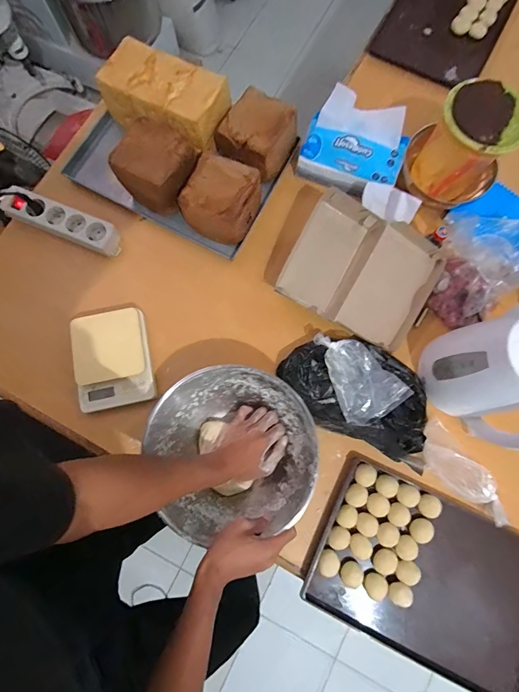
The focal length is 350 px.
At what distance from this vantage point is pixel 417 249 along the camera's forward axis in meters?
0.644

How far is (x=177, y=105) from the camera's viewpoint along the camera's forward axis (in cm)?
65.6

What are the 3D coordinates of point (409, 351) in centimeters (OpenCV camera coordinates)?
(28.5, 1.1, 67.4)

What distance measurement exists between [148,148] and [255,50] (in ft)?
5.149

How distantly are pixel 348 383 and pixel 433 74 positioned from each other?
706 millimetres

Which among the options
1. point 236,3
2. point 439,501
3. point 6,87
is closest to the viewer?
point 439,501

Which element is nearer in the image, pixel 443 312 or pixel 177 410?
pixel 177 410

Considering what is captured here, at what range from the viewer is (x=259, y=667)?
117.8 centimetres

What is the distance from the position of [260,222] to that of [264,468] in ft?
1.508

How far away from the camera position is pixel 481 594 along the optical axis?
0.588 m

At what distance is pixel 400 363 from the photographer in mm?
629

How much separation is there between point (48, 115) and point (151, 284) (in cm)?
129.8

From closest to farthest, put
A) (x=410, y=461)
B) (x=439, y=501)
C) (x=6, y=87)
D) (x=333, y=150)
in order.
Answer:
(x=410, y=461) → (x=439, y=501) → (x=333, y=150) → (x=6, y=87)

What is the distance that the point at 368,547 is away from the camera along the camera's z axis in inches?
22.72

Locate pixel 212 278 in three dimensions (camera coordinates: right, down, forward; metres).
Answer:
(-0.093, -0.134, 0.697)

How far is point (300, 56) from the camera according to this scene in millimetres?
1637

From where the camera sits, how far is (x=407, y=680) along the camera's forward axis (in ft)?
3.622

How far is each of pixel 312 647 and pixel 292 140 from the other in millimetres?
1489

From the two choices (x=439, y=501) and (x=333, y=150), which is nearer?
(x=439, y=501)

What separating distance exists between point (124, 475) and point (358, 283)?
49.2 centimetres

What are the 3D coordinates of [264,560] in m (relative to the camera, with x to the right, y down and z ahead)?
(0.006, 0.292, 0.481)

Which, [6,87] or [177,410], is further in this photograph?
[6,87]

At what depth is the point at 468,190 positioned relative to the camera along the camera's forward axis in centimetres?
67.5
